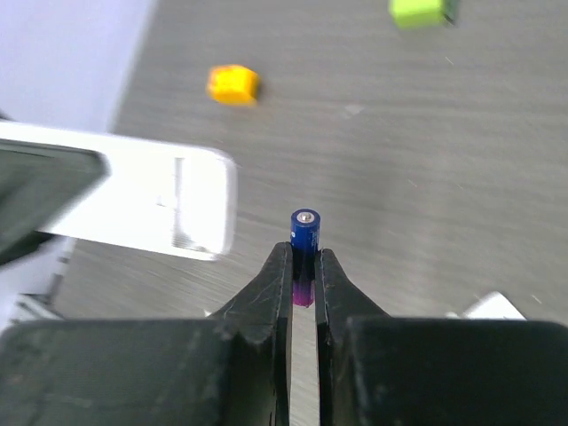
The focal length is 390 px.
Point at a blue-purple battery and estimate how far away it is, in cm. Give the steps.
Pixel: (304, 219)
Endpoints: (301, 305), (306, 208)
Apparent size = √((306 − 301)² + (305 − 208)²) = 97 px
Actual size ≈ 3.5 cm
Depth = focal length × actual size / apparent size = 390 × 3.5 / 97 = 14.1 cm
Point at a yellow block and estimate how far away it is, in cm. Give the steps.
Pixel: (234, 80)
Endpoints: (208, 83), (257, 86)
Apparent size = √((257 − 208)² + (86 − 83)²) = 49 px
Actual size ≈ 6.2 cm
Depth = focal length × actual size / apparent size = 390 × 6.2 / 49 = 49.3 cm
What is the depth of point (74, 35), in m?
0.636
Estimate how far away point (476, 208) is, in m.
0.346
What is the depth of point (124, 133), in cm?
61.0
